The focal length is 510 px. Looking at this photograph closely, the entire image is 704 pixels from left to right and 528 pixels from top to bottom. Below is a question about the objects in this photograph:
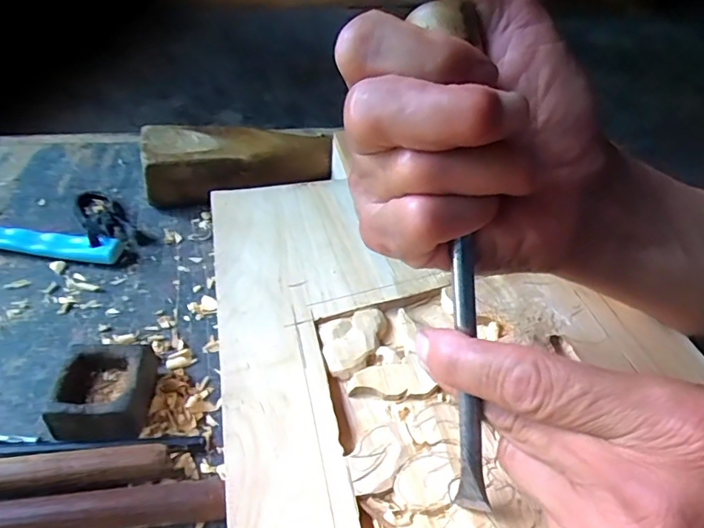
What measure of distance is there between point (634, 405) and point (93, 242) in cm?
35.4

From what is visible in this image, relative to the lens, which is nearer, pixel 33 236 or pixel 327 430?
pixel 327 430

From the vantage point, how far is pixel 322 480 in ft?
0.70

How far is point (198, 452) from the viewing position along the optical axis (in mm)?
277

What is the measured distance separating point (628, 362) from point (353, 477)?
6.55 inches

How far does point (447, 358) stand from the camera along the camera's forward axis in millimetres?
183

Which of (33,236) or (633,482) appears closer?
(633,482)

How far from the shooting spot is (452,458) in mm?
228

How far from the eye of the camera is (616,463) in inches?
6.09

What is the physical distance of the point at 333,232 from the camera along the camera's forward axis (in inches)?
13.39

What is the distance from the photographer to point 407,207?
6.66 inches

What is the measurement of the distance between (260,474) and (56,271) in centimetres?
24.5

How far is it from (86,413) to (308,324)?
12.1 centimetres

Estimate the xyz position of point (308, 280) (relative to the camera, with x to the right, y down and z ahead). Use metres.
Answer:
(-0.026, 0.010, 0.303)

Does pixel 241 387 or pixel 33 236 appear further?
pixel 33 236

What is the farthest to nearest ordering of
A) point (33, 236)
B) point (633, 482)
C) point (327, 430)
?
point (33, 236) > point (327, 430) > point (633, 482)

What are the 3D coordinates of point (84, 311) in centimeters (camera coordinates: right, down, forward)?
(-17.9, 3.2, 34.4)

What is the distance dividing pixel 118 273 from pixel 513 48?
0.31 m

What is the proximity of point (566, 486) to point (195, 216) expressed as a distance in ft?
1.14

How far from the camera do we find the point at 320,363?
260mm

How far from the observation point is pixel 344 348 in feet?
0.88

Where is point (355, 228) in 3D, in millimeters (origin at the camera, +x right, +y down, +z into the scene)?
(2, -24, 347)

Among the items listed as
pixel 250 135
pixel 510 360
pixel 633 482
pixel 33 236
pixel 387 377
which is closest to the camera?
pixel 633 482
